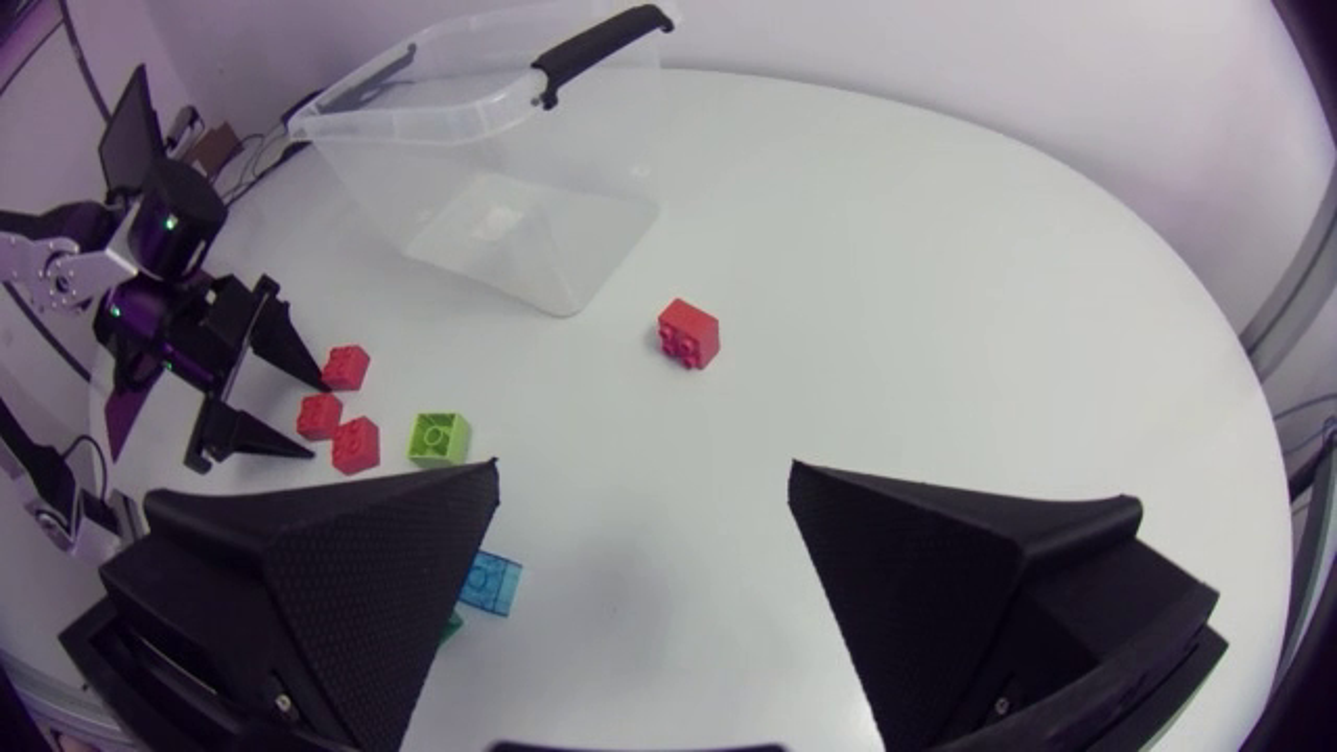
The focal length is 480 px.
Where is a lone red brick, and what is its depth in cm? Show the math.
Location: (690, 333)
Opposite edges: (659, 322), (717, 351)
Apparent size = √((717 - 659)² + (351 - 322)²) = 65 px
Physical size ≈ 4.0 cm
Depth = focal length · physical size / apparent size = 480 · 4.0 / 65 = 29.5 cm
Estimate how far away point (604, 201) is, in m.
0.305
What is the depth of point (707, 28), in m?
0.523
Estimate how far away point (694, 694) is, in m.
0.186
